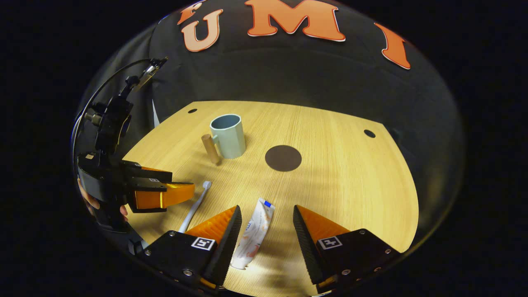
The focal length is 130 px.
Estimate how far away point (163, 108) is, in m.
0.64
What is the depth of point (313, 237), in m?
0.07
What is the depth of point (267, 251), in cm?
15.8
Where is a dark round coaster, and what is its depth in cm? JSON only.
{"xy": [282, 158], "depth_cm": 31.2}
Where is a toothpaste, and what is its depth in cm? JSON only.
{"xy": [253, 232], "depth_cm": 17.7}
